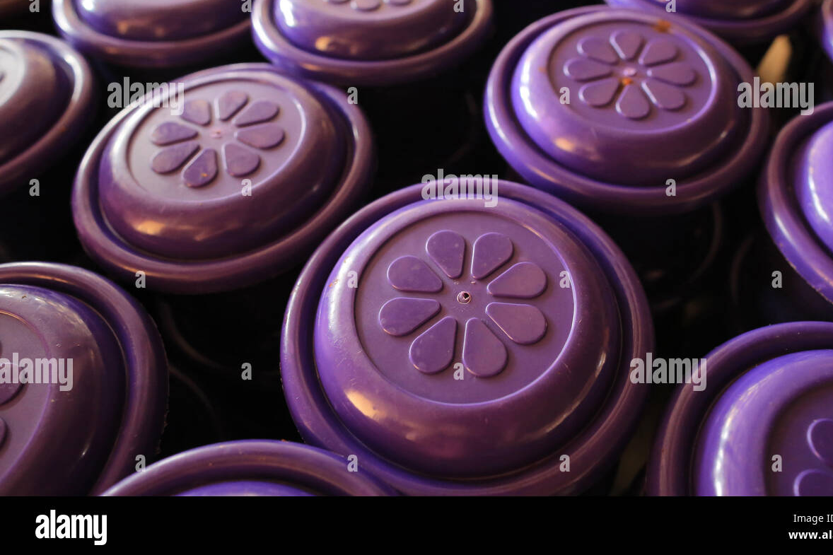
* **the purple food container lid @ (469, 344) camera distance (inches):** 8
* **camera range to point (37, 109) (inches):** 10
* **the purple food container lid @ (469, 344) / point (37, 109) distance (inches):** 7
* **depth to point (613, 78) (inches):** 10
* **point (8, 325) camera range (inches):** 8
* **range to point (112, 432) (inches):** 8
